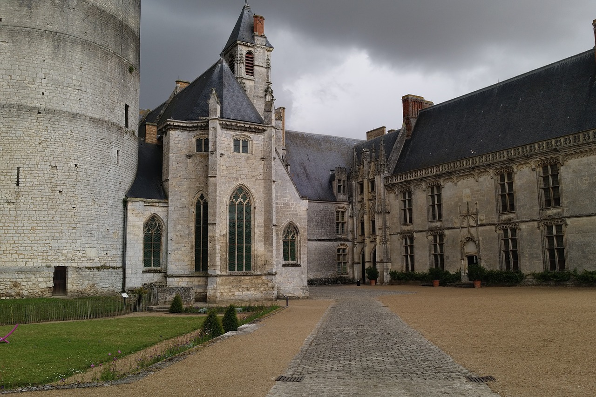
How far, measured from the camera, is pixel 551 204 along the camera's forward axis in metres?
27.7

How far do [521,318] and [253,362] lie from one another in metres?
8.81

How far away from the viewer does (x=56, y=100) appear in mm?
21672

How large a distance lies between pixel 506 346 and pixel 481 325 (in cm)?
342

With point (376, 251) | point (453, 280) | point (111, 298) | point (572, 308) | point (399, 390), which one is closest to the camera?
point (399, 390)

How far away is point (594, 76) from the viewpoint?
28219 mm

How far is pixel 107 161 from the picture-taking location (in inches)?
923

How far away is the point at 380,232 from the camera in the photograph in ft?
128

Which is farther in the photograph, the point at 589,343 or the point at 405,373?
the point at 589,343

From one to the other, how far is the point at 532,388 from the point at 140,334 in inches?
386

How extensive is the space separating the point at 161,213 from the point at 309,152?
836 inches

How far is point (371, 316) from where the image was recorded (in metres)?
16.8

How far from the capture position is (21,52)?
21141 millimetres

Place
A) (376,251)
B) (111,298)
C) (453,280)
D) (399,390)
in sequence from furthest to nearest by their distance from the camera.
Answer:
(376,251), (453,280), (111,298), (399,390)

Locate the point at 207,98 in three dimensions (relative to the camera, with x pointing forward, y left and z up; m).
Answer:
(26.86, 4.83, 5.34)

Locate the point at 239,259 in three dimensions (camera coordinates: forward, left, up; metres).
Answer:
(25.06, 2.95, -3.07)

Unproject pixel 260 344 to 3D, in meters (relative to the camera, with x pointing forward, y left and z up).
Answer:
(11.41, 0.86, -3.33)

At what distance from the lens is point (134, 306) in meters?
20.3

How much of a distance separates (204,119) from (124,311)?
10586 millimetres

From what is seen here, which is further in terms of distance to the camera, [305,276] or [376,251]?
[376,251]

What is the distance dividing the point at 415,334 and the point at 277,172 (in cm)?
1652

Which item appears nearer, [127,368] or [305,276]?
[127,368]

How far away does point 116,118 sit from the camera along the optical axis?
24141mm
